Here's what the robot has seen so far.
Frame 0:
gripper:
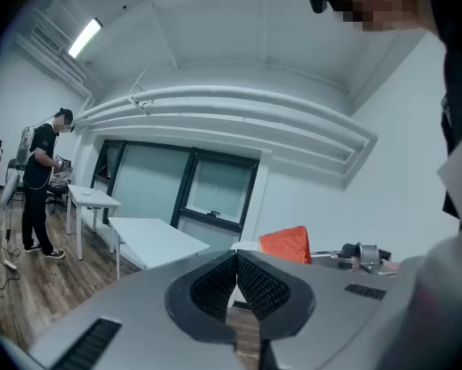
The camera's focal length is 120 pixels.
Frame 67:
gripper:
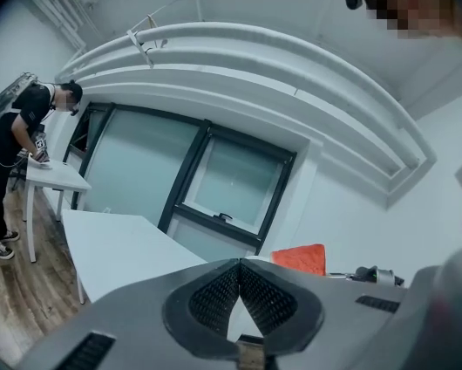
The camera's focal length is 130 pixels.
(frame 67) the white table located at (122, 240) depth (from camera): 0.5 m
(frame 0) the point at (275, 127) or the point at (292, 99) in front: the point at (292, 99)
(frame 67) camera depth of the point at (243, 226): 1.1 m
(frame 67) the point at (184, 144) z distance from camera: 1.3 m
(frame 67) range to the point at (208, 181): 1.2 m
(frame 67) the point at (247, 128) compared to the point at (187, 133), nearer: the point at (247, 128)
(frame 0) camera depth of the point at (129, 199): 1.7 m
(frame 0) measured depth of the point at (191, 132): 1.4 m
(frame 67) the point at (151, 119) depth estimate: 1.4 m
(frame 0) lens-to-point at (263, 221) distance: 1.2 m
